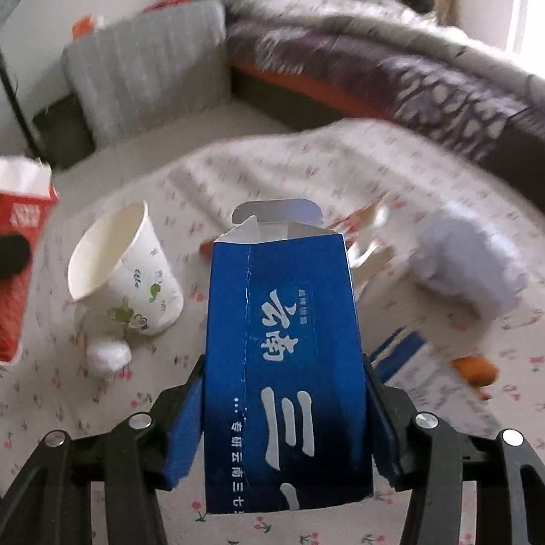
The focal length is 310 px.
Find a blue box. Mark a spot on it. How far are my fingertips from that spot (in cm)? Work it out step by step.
Where the fingertips would meet: at (286, 372), depth ≈ 12.9 cm
Blue box: at (285, 393), depth ≈ 9.6 cm
Ahead = object depth - fingertip depth = 9.6 - 12.9 = -3.3 cm
Right of the fingertips ≈ 0.0 cm
Down from the fingertips ≈ -0.2 cm
Total distance = √(ahead² + right² + down²) = √((-3.3)² + 0.0² + (-0.2)²) = 3.3 cm
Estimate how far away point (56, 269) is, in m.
0.27
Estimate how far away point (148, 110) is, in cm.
100.7
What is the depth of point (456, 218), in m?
0.19
